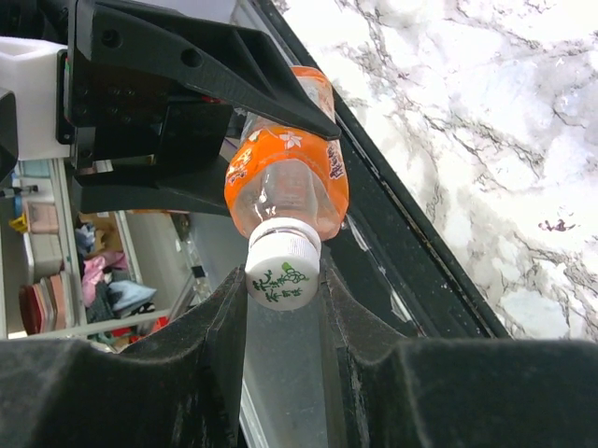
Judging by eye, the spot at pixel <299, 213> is 6.3 inches from the camera.
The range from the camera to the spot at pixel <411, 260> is 16.3 inches.
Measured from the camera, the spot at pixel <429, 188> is 15.3 inches away.
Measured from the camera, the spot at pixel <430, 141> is 15.1 inches away.
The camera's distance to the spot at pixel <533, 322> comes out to 12.5 inches.
